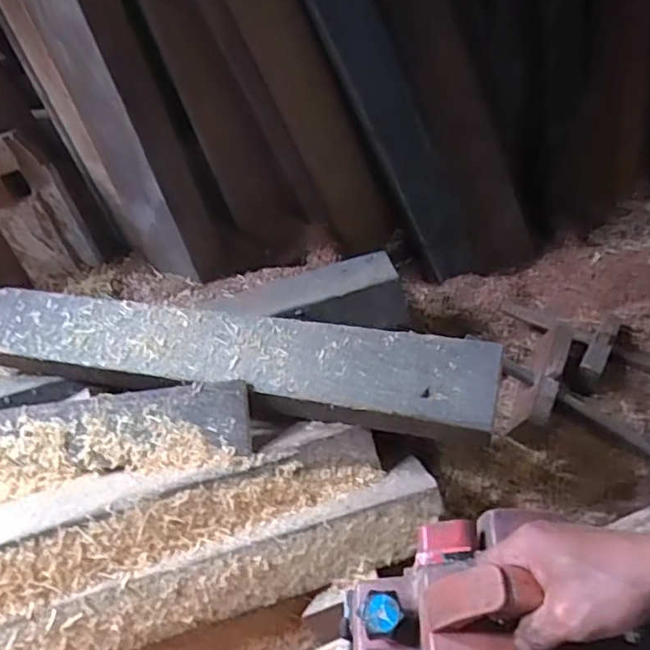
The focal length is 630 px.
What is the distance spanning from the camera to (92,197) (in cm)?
113.4

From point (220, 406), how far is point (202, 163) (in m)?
0.482

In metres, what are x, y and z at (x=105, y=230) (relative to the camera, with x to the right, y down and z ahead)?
(-0.418, -0.179, 1.175)

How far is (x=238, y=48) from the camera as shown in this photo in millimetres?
927

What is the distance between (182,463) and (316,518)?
179mm

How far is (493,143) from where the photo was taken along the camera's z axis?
1.125 meters

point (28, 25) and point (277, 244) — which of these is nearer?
point (28, 25)

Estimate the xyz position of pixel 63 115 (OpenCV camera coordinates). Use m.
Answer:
(-0.429, -0.343, 1.006)

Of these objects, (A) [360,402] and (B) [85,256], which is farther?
(B) [85,256]

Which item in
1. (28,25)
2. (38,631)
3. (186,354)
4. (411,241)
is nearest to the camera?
(38,631)

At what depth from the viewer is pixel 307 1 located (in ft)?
2.984

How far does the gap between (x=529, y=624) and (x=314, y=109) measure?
2.746 feet

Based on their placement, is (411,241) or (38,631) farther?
(411,241)

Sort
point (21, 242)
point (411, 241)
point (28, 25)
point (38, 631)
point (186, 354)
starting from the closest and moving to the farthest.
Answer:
1. point (38, 631)
2. point (186, 354)
3. point (28, 25)
4. point (21, 242)
5. point (411, 241)

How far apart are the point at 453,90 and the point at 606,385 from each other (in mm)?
526

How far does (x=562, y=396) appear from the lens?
881 millimetres

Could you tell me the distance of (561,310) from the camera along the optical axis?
1088 millimetres

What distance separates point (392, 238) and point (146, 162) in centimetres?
46.9

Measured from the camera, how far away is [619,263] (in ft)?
3.595

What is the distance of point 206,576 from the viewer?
2.327 ft

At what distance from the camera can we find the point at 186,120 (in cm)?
101.4

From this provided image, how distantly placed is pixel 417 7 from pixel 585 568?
996 mm

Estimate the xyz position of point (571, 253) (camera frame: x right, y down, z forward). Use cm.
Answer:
(46.1, -13.5, 118.7)
